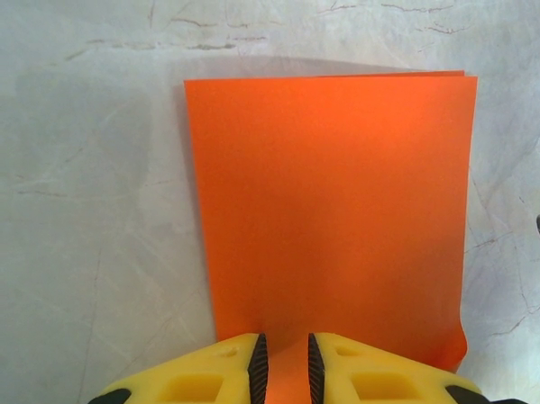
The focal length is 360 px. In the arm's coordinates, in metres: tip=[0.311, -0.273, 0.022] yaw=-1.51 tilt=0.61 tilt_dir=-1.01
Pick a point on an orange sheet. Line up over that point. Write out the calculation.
Orange sheet: pixel (331, 177)
Going straight down, the gripper lands at: (278, 344)
Offset right in the image ≈ 0.016 m
Offset up in the image ≈ 0.044 m
Image right, in the arm's axes = (cos(yaw), sin(yaw)) = (cos(-1.51), sin(-1.51)) = (0.061, -0.998)
Image up, in the arm's axes = (-sin(yaw), cos(yaw)) = (0.998, 0.061)
Move = offset right · image right + offset up · image up = 0.016 · (0.061, -0.998) + 0.044 · (0.998, 0.061) = (0.045, -0.013) m
New position = tip + move = (0.311, -0.273) + (0.045, -0.013) = (0.356, -0.286) m
Distance to move = √(0.045² + (-0.013)²) = 0.047 m
Lined up before moving (within 0.02 m)? 0.047 ≥ 0.02, so no
